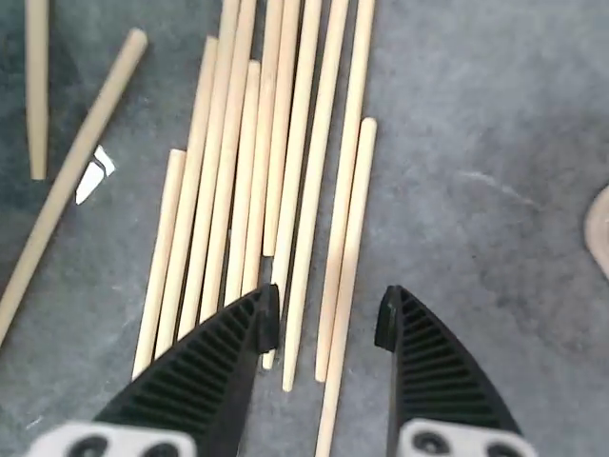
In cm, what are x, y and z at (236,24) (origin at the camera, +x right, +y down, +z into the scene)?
(-2.6, -7.0, 14.7)

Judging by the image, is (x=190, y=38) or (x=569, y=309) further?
(x=569, y=309)

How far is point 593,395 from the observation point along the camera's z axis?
0.603 feet

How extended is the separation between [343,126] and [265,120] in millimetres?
29

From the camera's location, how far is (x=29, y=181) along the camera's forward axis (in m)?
0.152

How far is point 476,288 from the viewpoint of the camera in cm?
17.2

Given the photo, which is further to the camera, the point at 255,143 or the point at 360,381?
the point at 360,381

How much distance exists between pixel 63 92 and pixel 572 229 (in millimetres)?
196

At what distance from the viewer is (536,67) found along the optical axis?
0.160 metres

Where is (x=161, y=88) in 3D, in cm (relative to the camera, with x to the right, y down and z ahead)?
(-5.3, -4.9, 15.0)

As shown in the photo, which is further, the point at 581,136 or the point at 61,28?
the point at 581,136

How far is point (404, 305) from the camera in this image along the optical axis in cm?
12.0

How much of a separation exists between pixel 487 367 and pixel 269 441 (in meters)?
0.094

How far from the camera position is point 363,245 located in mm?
165

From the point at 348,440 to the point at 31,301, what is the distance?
0.134 metres

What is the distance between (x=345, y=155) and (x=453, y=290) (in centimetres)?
6.9

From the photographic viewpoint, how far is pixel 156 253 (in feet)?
0.510

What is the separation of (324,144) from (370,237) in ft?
0.130

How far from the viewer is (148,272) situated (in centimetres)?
16.0

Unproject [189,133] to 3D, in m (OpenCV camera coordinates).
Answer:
(-0.043, -0.033, 0.150)

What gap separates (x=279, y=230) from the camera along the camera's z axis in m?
0.157
